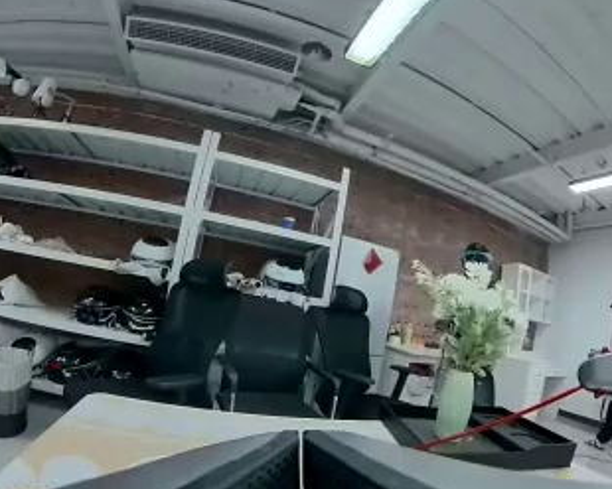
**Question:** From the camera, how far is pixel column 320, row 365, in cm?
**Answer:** 166.4 cm from the camera.

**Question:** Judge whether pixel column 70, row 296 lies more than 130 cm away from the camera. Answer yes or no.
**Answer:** Yes

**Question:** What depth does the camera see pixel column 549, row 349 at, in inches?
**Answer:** Its depth is about 129.8 in.

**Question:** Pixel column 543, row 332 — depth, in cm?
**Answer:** About 346.1 cm.

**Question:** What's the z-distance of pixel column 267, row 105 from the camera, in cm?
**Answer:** It's 243.3 cm away.

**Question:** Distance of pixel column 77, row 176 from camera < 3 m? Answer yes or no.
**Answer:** Yes

